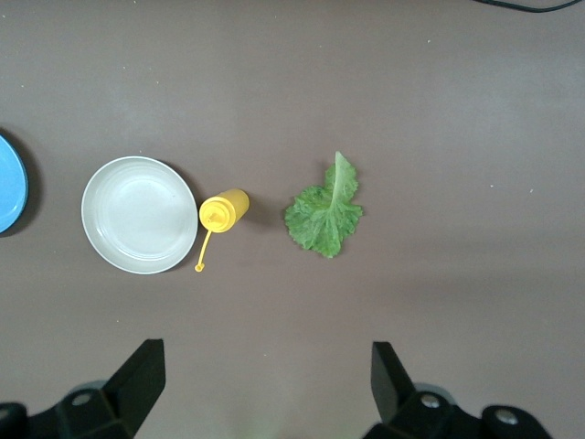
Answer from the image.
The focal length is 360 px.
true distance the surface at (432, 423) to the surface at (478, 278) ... 58.1 cm
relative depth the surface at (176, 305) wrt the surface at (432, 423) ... 54.1 cm
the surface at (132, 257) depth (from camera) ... 61.1 cm
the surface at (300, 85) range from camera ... 55.9 cm
